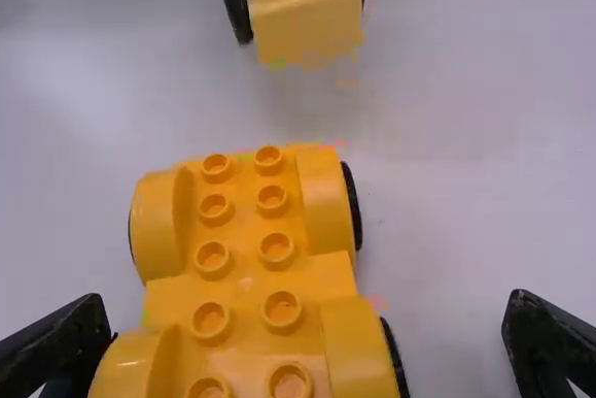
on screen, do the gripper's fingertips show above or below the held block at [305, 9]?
below
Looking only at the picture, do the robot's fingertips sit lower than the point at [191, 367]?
no
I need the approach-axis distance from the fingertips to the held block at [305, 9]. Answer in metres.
0.056 m
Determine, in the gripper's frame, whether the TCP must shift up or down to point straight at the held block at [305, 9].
up
